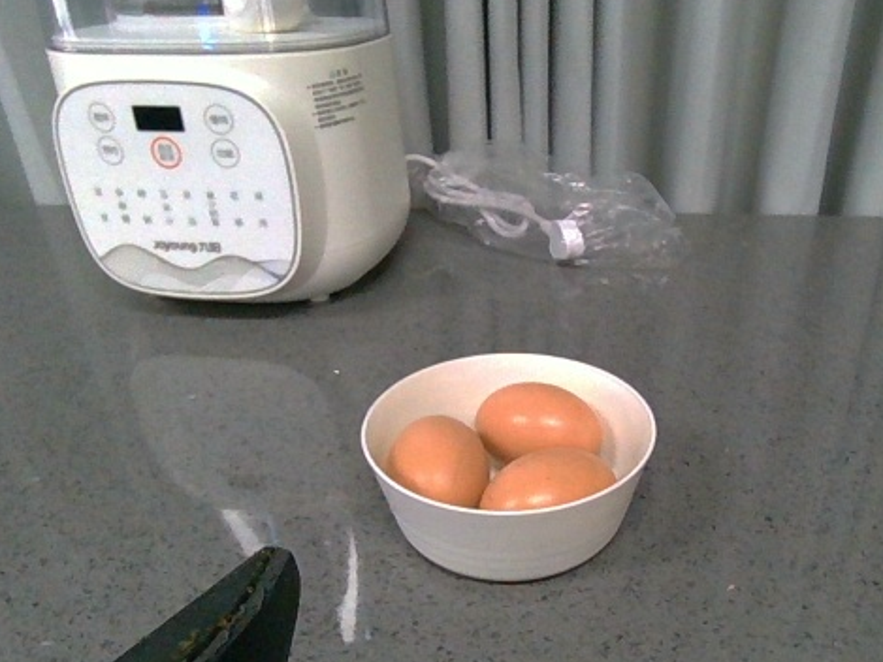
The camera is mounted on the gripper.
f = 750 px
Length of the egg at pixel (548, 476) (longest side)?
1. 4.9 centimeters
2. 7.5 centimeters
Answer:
1
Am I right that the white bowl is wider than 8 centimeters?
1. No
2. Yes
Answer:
2
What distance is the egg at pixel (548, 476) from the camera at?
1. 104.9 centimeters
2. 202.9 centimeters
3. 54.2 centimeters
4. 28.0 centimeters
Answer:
4
